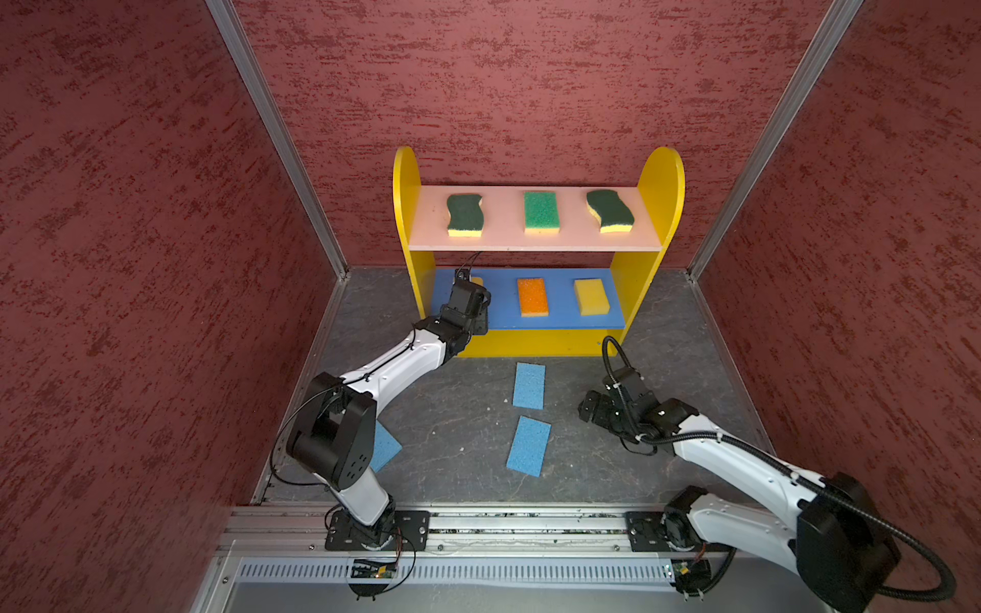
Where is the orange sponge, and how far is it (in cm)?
(533, 294), 95.9 cm
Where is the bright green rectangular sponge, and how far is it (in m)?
(541, 216), 0.732 m
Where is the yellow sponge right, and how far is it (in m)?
(593, 299), 0.941 m
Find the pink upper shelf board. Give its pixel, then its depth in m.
(503, 208), 0.777 m
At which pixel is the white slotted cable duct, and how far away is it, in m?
(248, 570), 0.725 m
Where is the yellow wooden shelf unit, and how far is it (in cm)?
(406, 174), 64.0 cm
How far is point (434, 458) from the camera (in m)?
0.857
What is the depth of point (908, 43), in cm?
61.5
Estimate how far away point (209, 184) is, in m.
0.712
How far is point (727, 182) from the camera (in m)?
1.022
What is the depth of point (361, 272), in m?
1.241
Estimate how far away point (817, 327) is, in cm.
79.0
